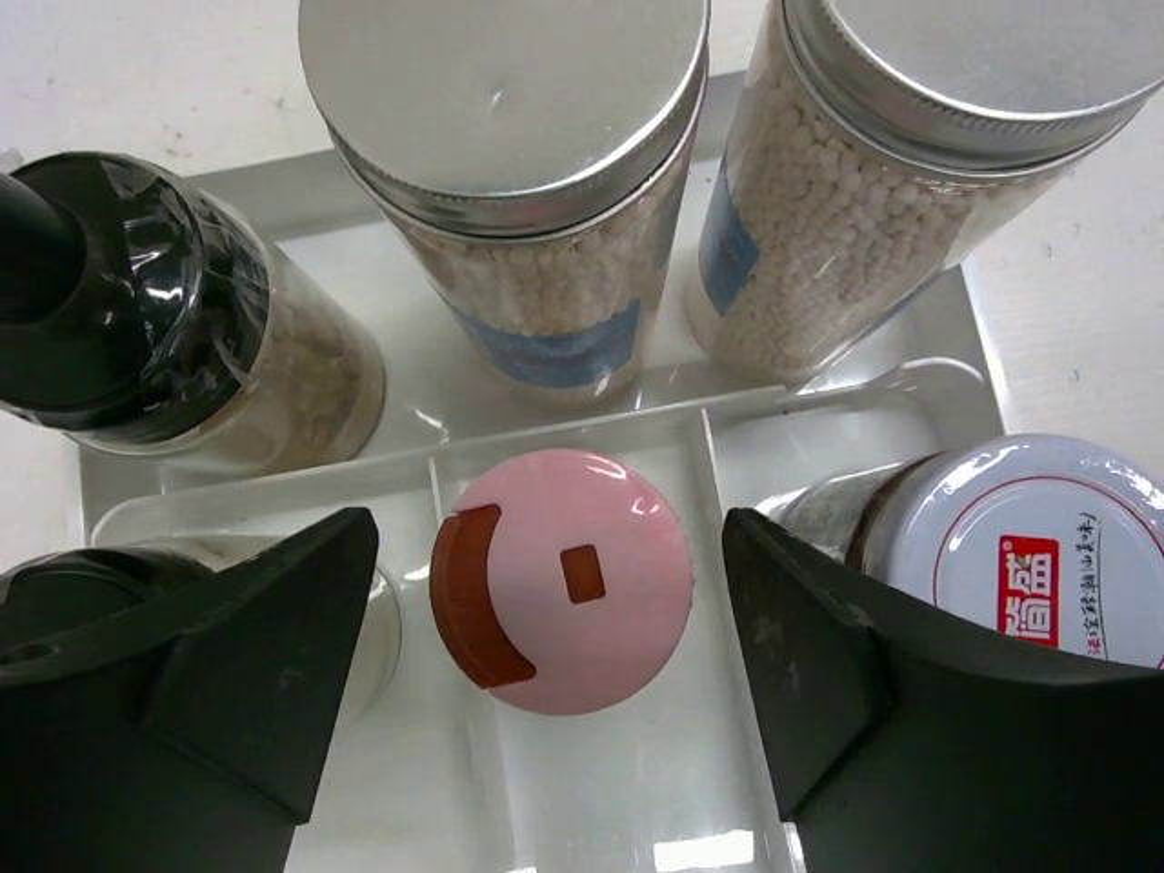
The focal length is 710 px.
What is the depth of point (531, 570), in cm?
12.4
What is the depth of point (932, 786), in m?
0.065
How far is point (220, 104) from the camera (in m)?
0.265
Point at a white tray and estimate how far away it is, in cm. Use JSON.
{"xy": [446, 781], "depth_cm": 22.4}
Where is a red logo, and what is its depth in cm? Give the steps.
Pixel: (1028, 559)
Opposite edges: (1000, 590), (1060, 591)
Apparent size = sqrt((1060 - 1000)^2 + (591 - 590)^2) = 60 px
Physical size: about 1.1 cm
Depth = focal length * physical size / apparent size = 710 * 1.1 / 60 = 13.0 cm
